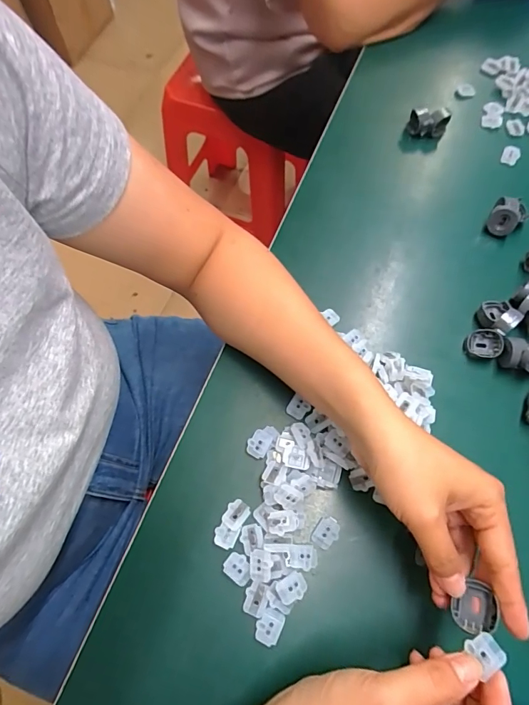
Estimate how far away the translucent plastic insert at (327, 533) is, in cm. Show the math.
Edges: (335, 519), (317, 547)
Real size ≈ 2.5 cm
Size in pixels = sqrt((335 - 317)^2 + (547 - 519)^2) = 33 px
Focal length ≈ 410 px
Depth = focal length * real size / size in pixels = 410 * 2.5 / 33 = 31.1 cm
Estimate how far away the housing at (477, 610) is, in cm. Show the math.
Edges: (474, 578), (474, 636)
Real size ≈ 3.5 cm
Size in pixels = 636 - 578 = 58 px
Depth = focal length * real size / size in pixels = 410 * 3.5 / 58 = 24.7 cm
